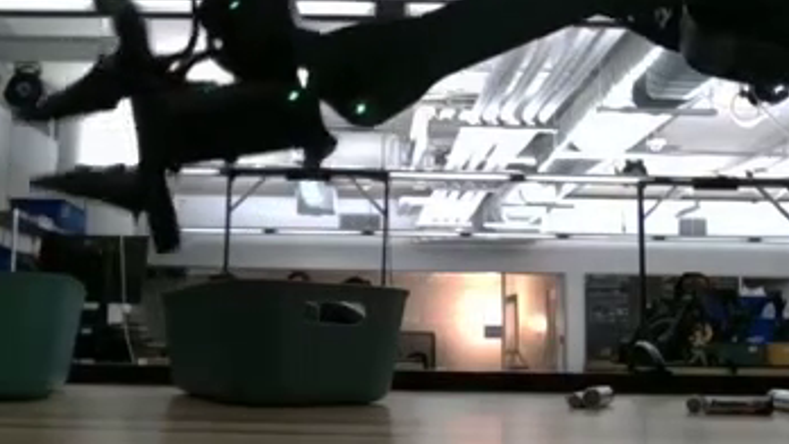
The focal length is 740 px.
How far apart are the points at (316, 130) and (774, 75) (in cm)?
30.9
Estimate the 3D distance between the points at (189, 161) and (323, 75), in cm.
11.8
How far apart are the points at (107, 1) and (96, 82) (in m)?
0.057
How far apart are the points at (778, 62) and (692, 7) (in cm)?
6.1
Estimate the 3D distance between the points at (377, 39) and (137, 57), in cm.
16.4
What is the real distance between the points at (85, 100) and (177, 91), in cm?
6.7
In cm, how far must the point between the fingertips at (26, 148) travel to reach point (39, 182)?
2.5
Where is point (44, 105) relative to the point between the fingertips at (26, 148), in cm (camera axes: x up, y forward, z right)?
2.6, -1.8, 2.0
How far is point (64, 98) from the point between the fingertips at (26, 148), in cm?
5.1
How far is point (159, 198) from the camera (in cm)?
57.4
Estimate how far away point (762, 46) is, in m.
0.435
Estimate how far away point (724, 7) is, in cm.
43.3
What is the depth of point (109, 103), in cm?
50.0
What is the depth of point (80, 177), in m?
0.543
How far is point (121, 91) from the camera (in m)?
0.506
